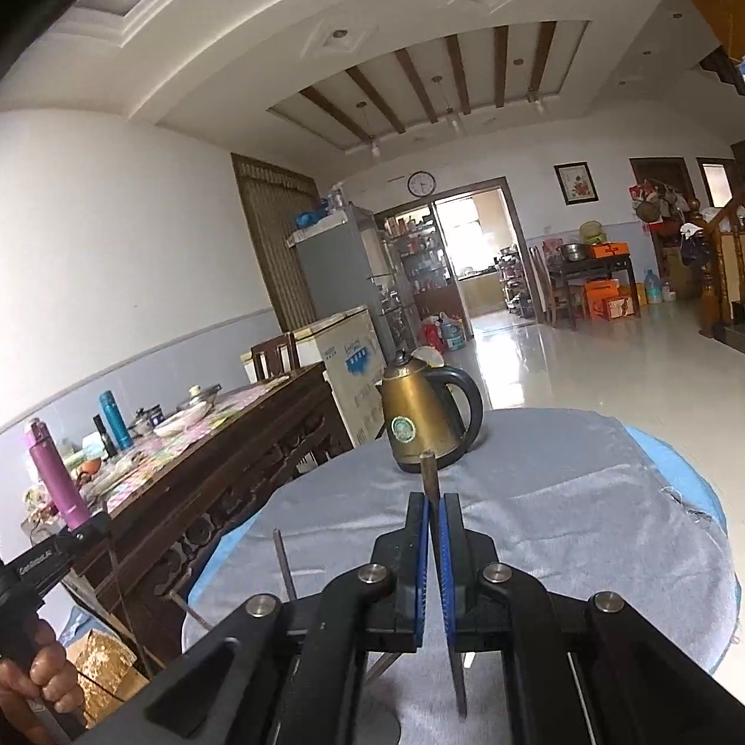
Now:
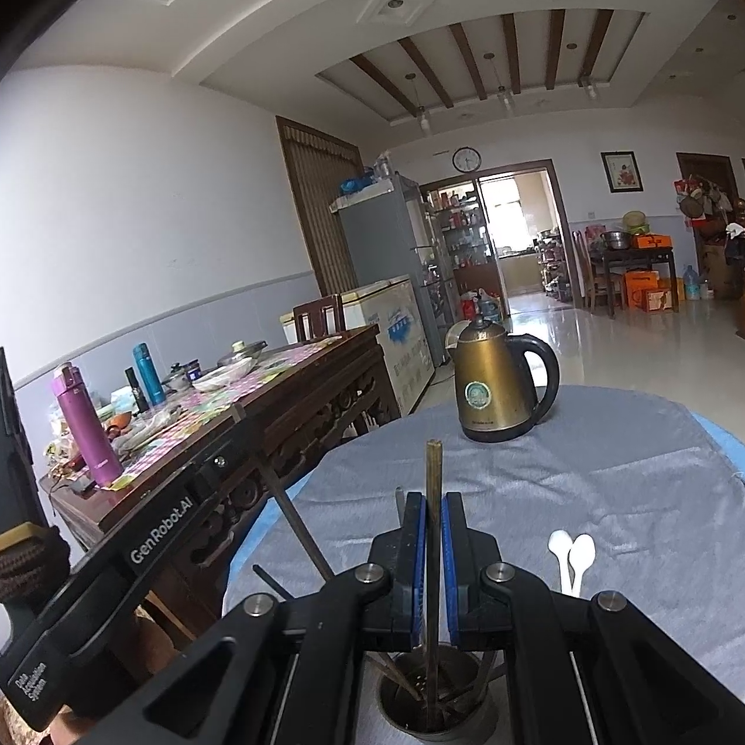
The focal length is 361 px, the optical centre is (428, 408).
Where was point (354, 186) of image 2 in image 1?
[309, 219]
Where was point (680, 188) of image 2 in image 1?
[635, 193]
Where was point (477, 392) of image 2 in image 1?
[402, 426]
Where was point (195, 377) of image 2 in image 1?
[157, 422]
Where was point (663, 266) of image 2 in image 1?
[622, 273]
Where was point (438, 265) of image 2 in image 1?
[398, 291]
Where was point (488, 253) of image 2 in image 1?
[448, 276]
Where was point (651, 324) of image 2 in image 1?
[614, 332]
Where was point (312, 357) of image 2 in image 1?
[259, 400]
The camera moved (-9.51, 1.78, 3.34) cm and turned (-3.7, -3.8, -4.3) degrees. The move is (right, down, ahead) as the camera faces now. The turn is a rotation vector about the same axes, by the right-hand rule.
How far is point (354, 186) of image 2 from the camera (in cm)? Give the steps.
Match in image 1: (309, 219)
Lens distortion: too large to triangulate
Depth ≈ 269.2 cm
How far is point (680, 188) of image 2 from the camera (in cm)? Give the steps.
Match in image 1: (635, 193)
Lens distortion: too large to triangulate
Depth ≈ 319.3 cm
